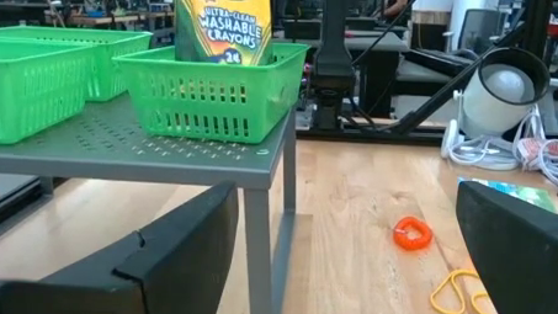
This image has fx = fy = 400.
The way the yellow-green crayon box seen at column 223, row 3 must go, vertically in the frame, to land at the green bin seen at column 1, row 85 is down.
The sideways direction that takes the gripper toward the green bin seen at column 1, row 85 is left.
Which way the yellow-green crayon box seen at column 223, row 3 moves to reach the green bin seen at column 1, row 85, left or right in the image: left.
